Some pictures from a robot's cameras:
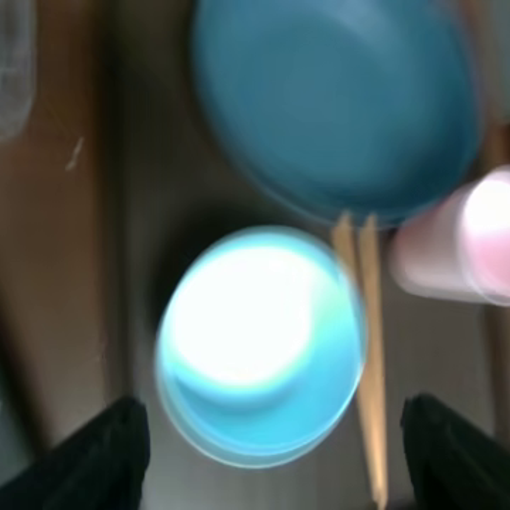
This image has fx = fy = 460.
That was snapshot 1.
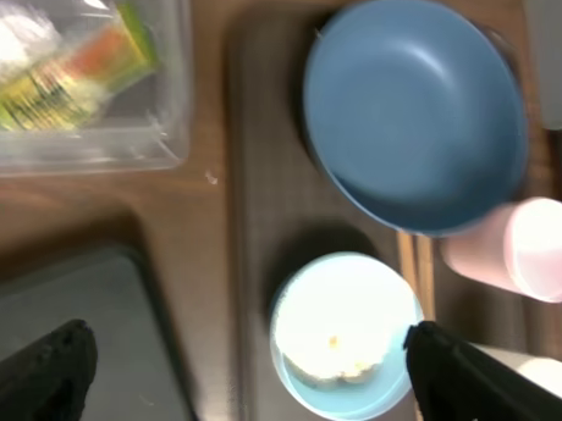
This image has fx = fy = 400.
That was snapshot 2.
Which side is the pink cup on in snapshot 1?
right
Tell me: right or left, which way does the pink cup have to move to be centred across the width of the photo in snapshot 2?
left
